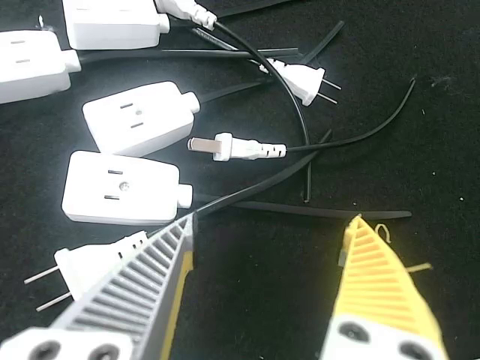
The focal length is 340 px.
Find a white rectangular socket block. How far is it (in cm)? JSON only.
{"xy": [110, 189], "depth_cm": 15.3}
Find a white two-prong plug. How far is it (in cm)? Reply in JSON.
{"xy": [226, 148], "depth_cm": 17.1}
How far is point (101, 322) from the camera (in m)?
0.08
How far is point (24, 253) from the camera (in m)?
0.16
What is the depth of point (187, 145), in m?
0.19
